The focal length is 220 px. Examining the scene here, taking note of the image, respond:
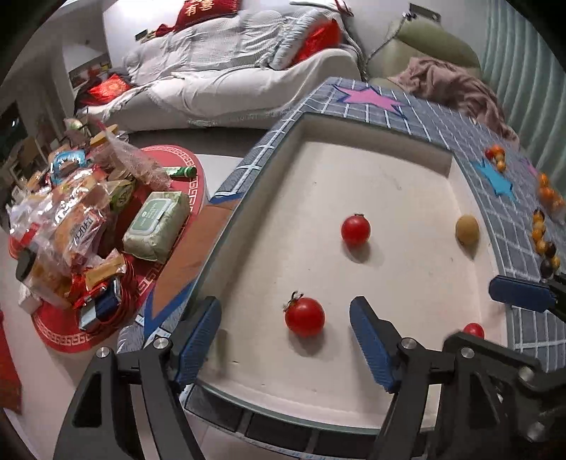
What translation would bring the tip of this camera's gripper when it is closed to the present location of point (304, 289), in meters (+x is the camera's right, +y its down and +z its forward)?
(0.012, -0.004, 0.006)

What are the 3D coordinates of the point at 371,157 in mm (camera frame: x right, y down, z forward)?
(101, -99, 229)

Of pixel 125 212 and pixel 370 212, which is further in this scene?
pixel 125 212

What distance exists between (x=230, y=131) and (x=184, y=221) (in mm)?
1154

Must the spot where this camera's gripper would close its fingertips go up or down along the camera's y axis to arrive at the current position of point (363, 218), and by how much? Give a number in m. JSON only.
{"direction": "up", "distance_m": 0.051}

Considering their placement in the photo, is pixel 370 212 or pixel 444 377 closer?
pixel 444 377

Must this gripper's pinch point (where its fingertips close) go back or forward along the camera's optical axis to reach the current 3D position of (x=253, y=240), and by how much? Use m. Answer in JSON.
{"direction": "forward", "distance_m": 0.027}

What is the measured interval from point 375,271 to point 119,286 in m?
0.38

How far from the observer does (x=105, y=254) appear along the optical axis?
32.2cm

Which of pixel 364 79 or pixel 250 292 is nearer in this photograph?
pixel 250 292

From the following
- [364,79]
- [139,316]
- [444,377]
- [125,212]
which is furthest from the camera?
[364,79]

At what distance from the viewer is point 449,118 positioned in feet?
1.27

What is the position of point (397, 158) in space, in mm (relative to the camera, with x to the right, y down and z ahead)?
(138, -103, 231)

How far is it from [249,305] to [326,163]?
0.541 feet

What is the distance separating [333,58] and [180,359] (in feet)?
3.36

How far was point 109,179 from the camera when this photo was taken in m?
0.44

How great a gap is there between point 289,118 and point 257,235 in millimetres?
216

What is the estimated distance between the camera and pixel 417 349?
0.07m

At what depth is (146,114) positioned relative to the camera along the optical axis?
1.15 m

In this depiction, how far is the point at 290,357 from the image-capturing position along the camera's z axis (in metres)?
0.11

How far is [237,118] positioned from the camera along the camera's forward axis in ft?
3.40

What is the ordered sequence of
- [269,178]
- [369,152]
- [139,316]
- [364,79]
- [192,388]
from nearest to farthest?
1. [192,388]
2. [139,316]
3. [269,178]
4. [369,152]
5. [364,79]

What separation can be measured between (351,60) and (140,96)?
1438 mm

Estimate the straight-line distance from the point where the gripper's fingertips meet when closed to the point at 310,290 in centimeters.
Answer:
1.8

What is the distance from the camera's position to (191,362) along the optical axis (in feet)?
0.23

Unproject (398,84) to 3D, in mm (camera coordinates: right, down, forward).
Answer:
(498, -696, 680)

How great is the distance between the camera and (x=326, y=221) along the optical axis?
0.17m
